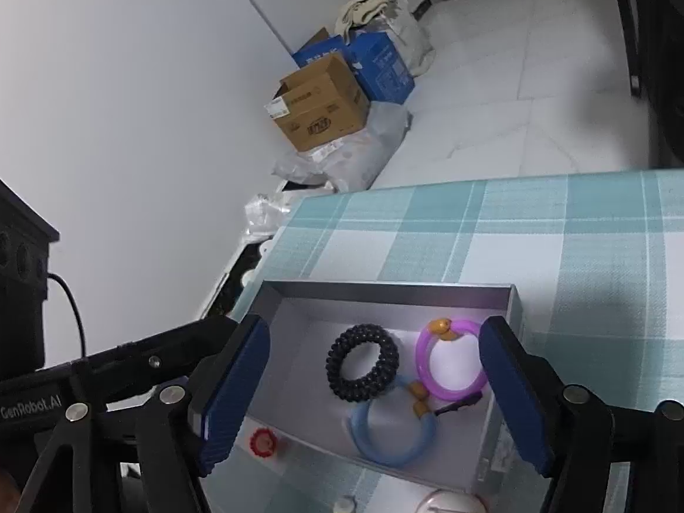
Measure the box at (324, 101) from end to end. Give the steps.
Actual size: about 28.7 cm
Endpoints: (279, 126), (358, 84)
Apparent size = sqrt((358 - 279)^2 + (126 - 84)^2) = 89 px
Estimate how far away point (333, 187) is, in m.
1.122
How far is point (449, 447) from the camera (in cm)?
16.9
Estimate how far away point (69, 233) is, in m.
0.669
